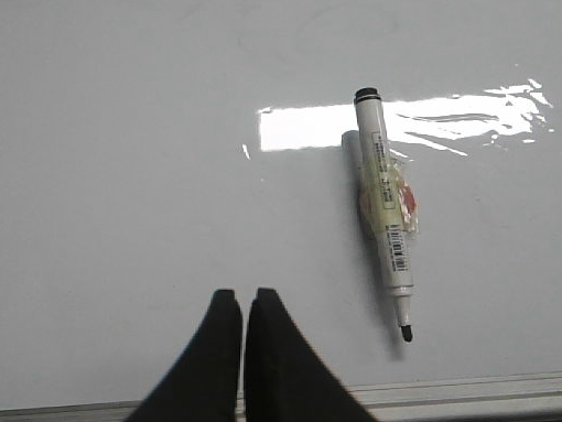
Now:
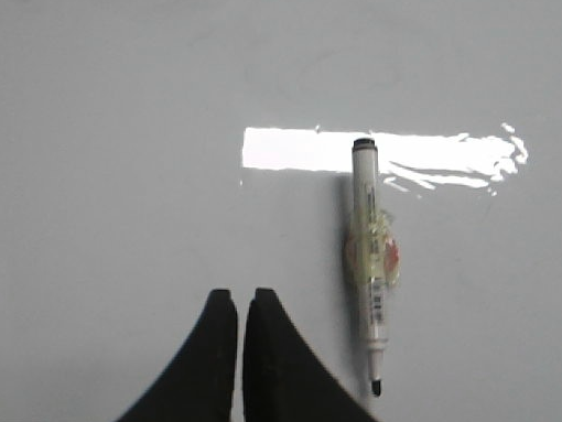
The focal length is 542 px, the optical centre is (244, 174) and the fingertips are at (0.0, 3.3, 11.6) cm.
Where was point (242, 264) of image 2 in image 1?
[258, 233]
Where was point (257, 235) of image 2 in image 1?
[269, 202]
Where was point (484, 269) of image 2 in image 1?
[508, 207]
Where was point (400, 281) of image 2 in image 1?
[420, 227]
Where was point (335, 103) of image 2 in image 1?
[335, 61]
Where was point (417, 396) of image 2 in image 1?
[450, 337]
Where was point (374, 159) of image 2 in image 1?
[378, 108]
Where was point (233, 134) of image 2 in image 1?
[236, 108]
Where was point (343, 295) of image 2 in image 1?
[362, 248]
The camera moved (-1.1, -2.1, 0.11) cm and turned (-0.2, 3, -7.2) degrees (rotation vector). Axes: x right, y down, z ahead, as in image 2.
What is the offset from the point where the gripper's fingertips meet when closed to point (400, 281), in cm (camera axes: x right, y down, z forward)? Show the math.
Match in image 1: (420, 227)
Lens distortion: small
With the camera's turn undone = (420, 227) rotated by (0.2, -3, 7.2) degrees = (381, 244)
Disparity in y = 244 - 281 = -37 px
Pixels from centre = 244 - 174 = 70 px
Depth = (focal length × move down - pixels from centre × move ahead) / disparity = (542 × (-2.1) - 70 × 0.11) / (-37) = (-1138.2 - 7.7) / (-37) = -1145.9 / (-37) = 31.0 cm
Right of the camera = (x - centre x) × depth / focal length = (400 - 244) × 31.0 / 542 = 8.9 cm
Down from the camera = (y - centre y) × depth / focal length = (281 - 174) × 31.0 / 542 = 6.1 cm
From the fingertips = (right, down, depth) - fingertips = (8.9, 6.1, 31.0) - (0.0, 3.3, 11.6) = (8.9, 2.8, 19.4) cm
Between the fingers? no
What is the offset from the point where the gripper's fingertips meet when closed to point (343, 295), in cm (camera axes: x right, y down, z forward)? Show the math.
Match in image 1: (362, 248)
Lens distortion: small
With the camera's turn undone = (362, 248) rotated by (0.2, -3, 7.2) degrees = (323, 258)
Disparity in y = 258 - 295 = -37 px
Pixels from centre = 258 - 174 = 84 px
Depth = (focal length × move down - pixels from centre × move ahead) / disparity = (542 × (-2.1) - 84 × 0.11) / (-37) = (-1138.2 - 9.24) / (-37) = -1147.44 / (-37) = 31.0 cm
Right of the camera = (x - centre x) × depth / focal length = (343 - 244) × 31.0 / 542 = 5.7 cm
Down from the camera = (y - centre y) × depth / focal length = (295 - 174) × 31.0 / 542 = 6.9 cm
From the fingertips = (right, down, depth) - fingertips = (5.7, 6.9, 31.0) - (0.0, 3.3, 11.6) = (5.7, 3.6, 19.4) cm
Between the fingers? no
